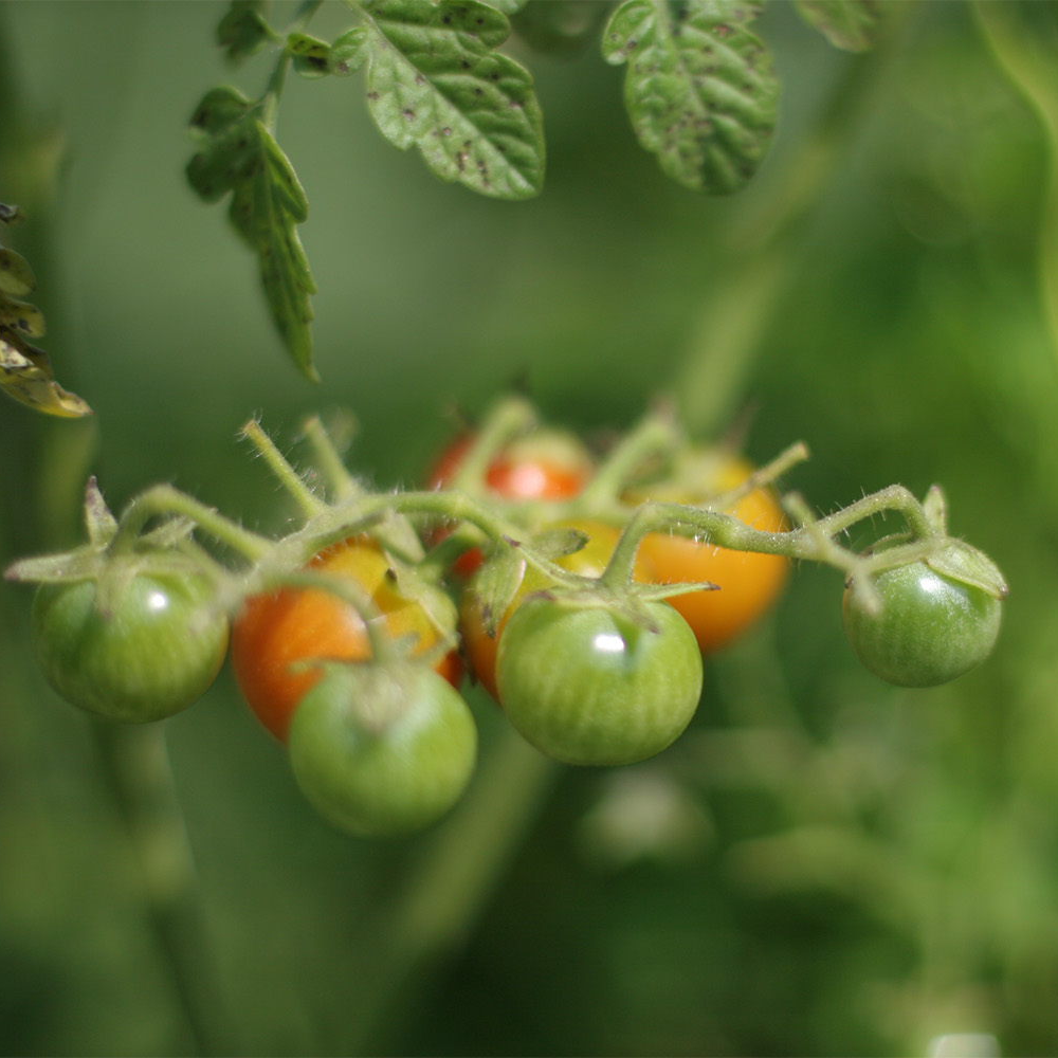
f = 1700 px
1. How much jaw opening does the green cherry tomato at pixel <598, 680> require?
Just about 23 mm.
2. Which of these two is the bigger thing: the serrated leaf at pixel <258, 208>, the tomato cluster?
Looks like the tomato cluster.
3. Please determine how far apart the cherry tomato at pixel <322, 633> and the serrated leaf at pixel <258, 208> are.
About 53 mm apart.
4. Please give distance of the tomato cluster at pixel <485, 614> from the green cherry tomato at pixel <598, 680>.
I'd say 24 mm.
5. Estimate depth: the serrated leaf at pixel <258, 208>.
Close to 210 mm.
